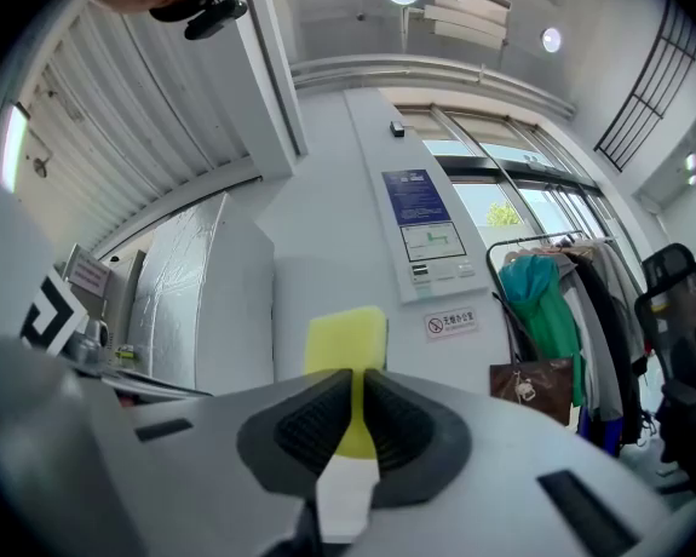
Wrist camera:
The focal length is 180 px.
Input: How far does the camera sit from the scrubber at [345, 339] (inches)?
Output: 4.8 inches
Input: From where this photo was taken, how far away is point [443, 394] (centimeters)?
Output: 6.6 centimeters
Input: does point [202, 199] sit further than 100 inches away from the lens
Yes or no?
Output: No
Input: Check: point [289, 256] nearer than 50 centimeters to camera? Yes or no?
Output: No
